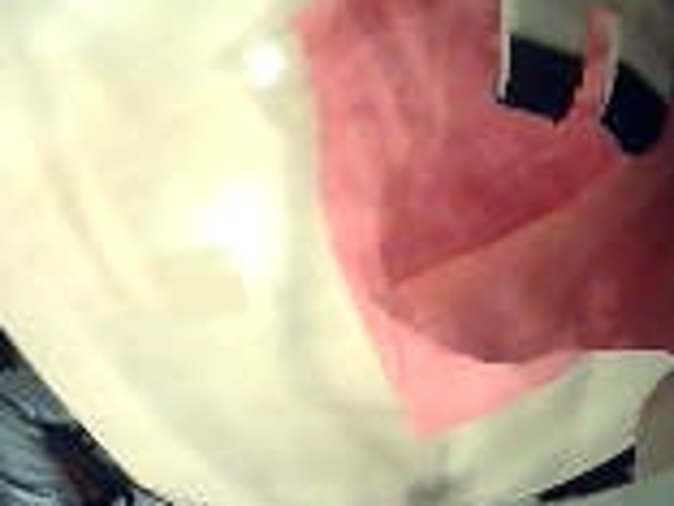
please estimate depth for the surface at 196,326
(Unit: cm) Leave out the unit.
19.0
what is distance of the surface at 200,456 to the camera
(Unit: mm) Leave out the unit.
249
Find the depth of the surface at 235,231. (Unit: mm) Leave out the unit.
169
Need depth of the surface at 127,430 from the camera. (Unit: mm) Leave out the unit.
235
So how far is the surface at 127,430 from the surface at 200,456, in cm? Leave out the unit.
7.9
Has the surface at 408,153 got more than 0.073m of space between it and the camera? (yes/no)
yes
